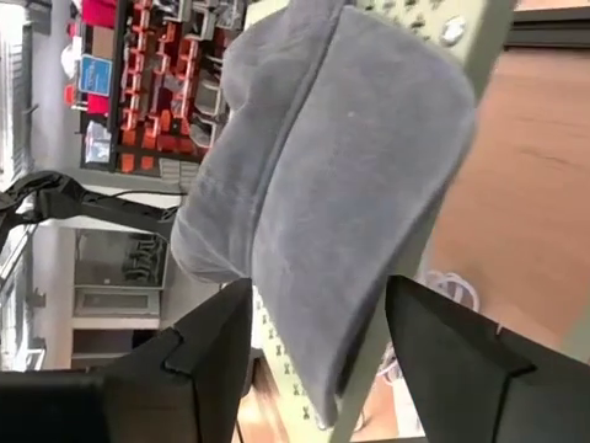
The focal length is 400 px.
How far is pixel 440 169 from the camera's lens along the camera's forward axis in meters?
0.10

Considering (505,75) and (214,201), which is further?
(505,75)

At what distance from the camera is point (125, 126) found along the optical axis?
2.23 m

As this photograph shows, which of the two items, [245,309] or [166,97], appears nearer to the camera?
[245,309]

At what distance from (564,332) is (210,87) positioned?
2.26 metres

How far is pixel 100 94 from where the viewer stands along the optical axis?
6.756ft

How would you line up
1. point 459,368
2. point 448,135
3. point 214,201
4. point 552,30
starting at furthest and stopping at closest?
point 552,30
point 214,201
point 448,135
point 459,368

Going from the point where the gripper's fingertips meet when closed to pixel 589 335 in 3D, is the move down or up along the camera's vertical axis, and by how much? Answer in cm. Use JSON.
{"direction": "down", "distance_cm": 4.5}

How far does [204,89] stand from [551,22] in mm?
2195

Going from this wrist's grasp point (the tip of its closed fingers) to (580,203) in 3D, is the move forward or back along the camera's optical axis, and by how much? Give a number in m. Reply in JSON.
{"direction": "forward", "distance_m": 0.128}

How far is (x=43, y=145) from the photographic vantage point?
15.609 feet

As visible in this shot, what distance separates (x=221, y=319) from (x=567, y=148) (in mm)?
259

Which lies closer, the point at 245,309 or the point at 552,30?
the point at 245,309

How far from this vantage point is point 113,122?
2.17 metres

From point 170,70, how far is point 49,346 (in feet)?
13.81

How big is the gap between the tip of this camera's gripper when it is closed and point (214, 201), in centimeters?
6.1

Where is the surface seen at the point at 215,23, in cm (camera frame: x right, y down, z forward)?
(-41.8, -103.7, 206.0)

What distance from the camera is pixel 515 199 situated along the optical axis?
278mm

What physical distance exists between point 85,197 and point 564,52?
2.409ft

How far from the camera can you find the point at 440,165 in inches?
3.97

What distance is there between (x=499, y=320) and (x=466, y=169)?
0.12m

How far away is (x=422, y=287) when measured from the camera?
0.10 m

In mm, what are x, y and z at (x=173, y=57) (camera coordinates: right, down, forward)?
(-663, -897, 2134)

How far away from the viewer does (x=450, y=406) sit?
7.4 cm

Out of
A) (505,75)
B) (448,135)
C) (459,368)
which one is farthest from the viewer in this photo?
(505,75)

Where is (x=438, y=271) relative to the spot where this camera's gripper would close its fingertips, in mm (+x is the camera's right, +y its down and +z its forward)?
(115, 23, 229)

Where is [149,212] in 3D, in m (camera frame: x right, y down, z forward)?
(-0.281, -0.018, 0.751)
